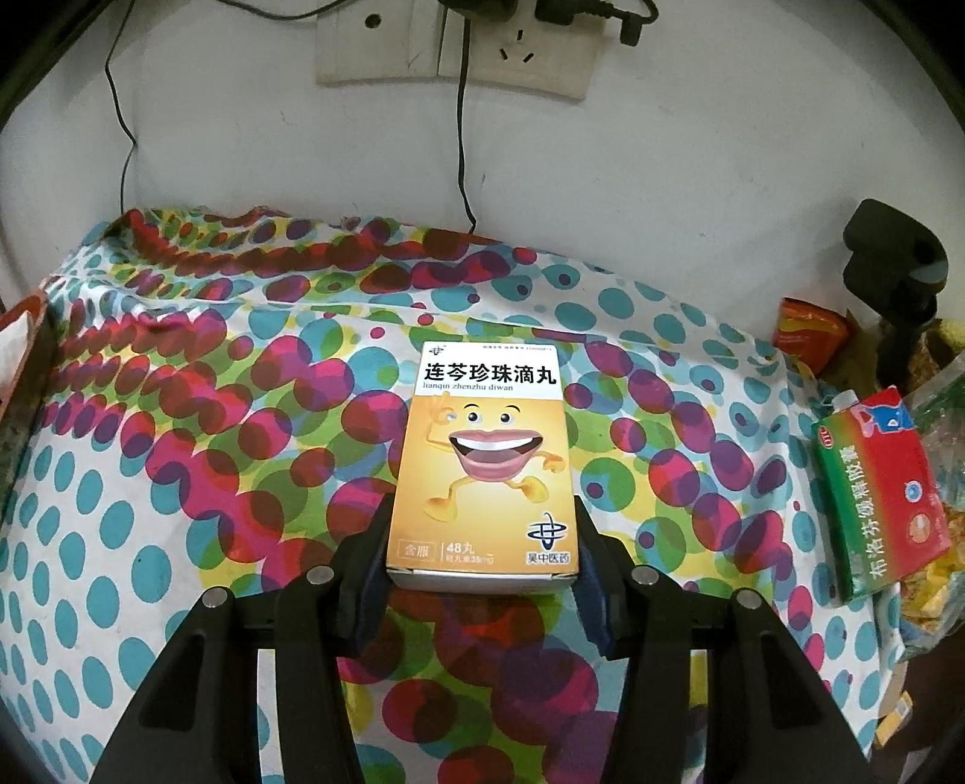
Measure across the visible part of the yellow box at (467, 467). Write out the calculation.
True size ≈ 4.9 cm
Edges: (400, 466), (569, 469)
Size in the image = √((569 − 400)² + (469 − 466)²) = 169 px
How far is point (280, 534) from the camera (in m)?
0.114
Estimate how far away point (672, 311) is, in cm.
22.0
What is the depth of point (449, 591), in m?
0.098
